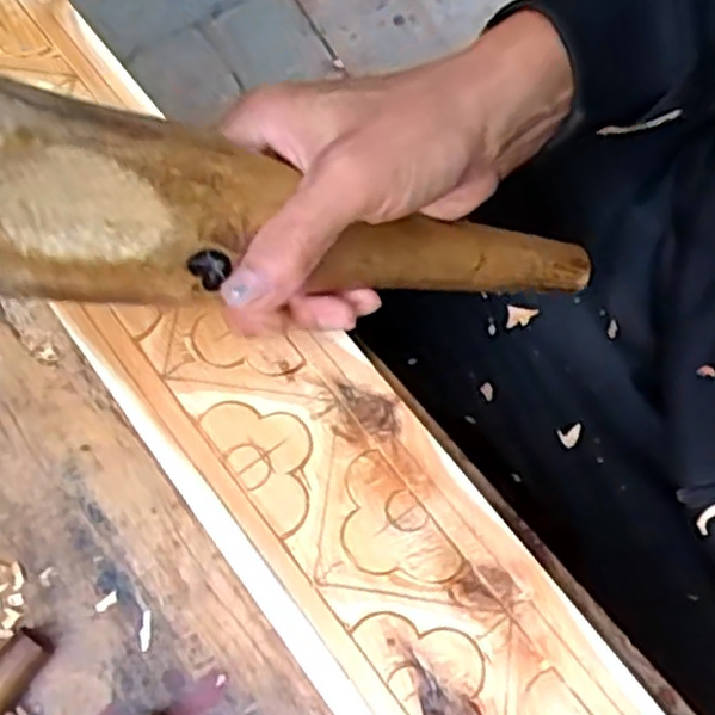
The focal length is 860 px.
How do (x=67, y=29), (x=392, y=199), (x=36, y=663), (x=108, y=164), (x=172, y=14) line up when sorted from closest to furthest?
(x=108, y=164) < (x=392, y=199) < (x=36, y=663) < (x=67, y=29) < (x=172, y=14)

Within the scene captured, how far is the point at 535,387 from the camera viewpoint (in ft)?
1.62

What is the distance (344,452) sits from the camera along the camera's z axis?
35.9cm

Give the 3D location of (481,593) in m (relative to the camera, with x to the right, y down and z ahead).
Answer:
(0.049, 0.093, 0.335)

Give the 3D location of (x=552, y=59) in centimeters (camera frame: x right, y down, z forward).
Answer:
(7.4, -11.4, 33.2)

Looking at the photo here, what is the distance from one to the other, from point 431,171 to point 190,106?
0.82 meters

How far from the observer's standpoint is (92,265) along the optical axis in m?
0.29

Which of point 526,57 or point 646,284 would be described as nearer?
point 526,57

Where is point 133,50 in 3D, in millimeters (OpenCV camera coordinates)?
(-280, -382, 1089)

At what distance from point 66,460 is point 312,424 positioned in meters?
0.12

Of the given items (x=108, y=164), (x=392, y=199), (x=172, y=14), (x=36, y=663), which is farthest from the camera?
(x=172, y=14)

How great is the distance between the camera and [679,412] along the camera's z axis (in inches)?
17.28

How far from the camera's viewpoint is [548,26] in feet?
1.10

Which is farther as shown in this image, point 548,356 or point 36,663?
point 548,356

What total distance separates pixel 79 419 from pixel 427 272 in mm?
176

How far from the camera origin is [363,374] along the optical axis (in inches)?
14.74

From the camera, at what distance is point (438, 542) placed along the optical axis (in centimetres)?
34.3

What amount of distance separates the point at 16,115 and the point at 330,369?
166 mm

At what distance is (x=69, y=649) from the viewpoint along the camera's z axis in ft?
1.19

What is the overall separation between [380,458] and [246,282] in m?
0.10

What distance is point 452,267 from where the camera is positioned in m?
0.37

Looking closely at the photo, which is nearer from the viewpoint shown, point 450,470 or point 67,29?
point 450,470

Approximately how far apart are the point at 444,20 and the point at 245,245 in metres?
0.88
